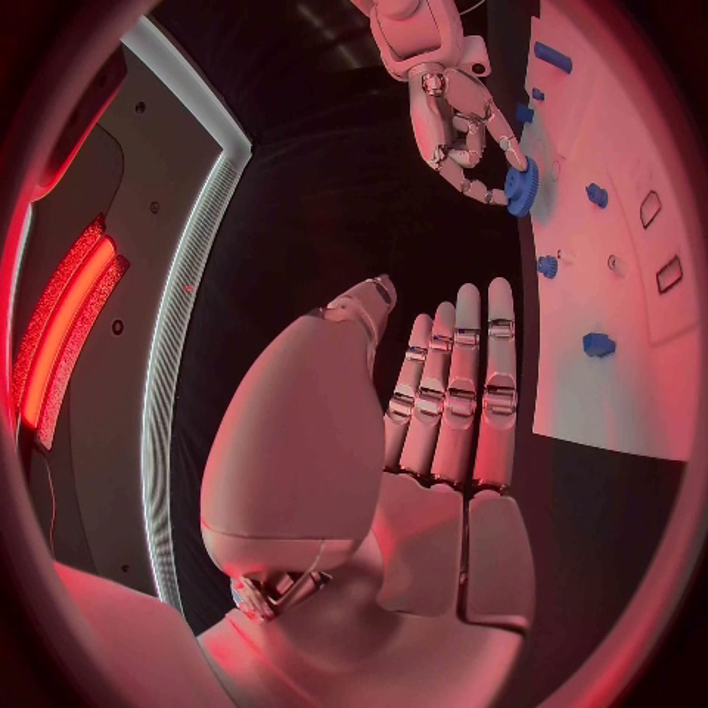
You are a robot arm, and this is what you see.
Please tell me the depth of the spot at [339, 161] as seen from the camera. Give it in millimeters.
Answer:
852 mm.
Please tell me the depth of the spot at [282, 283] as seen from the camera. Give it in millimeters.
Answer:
831 mm.
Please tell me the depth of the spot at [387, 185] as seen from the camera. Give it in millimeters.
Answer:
725 mm.
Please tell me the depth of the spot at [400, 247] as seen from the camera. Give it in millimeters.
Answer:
660 mm.
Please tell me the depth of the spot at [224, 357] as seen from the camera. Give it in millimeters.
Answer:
904 mm.
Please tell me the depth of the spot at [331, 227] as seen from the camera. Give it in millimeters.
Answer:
784 mm.
